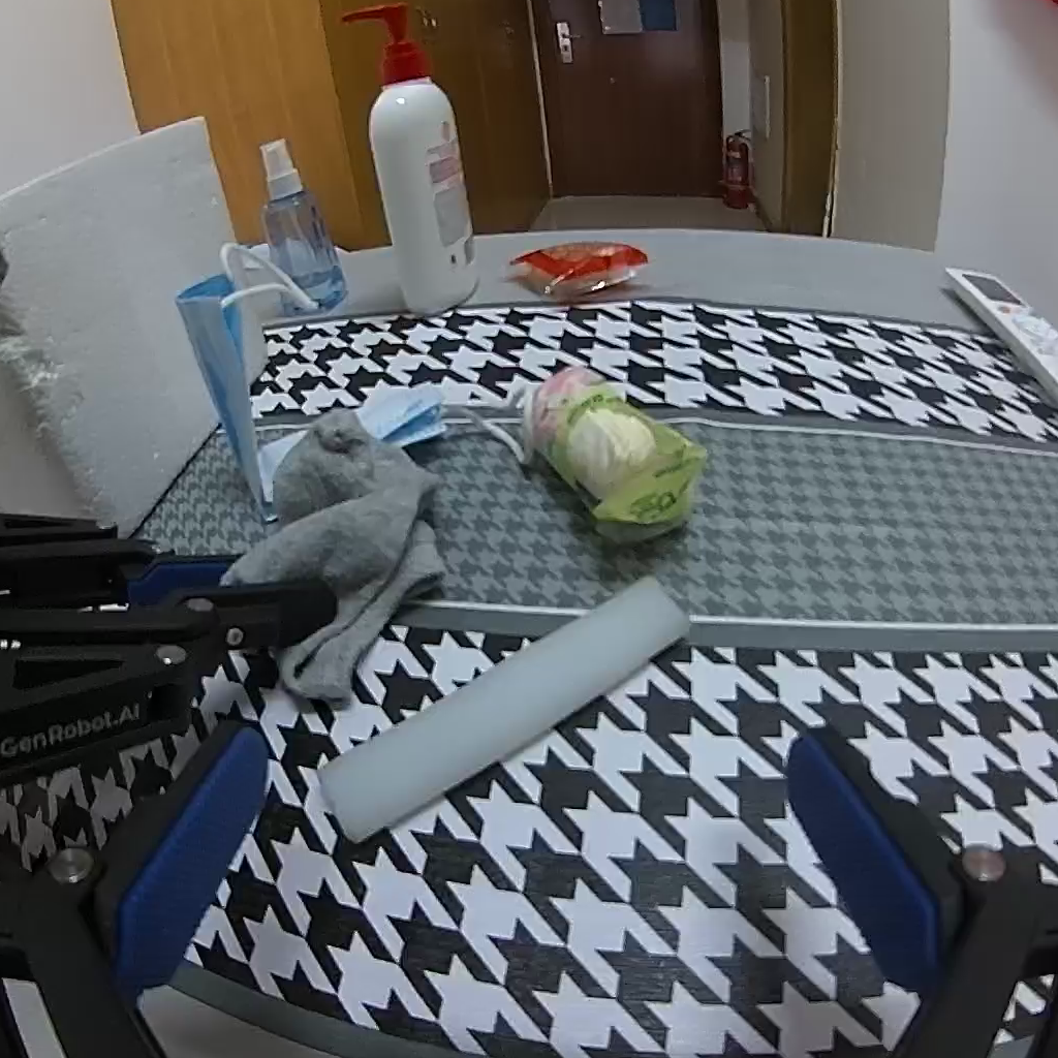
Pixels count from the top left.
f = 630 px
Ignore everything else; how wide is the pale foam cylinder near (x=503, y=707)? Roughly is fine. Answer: approx. 2 centimeters
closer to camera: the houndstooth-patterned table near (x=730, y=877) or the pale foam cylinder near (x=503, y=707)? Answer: the houndstooth-patterned table
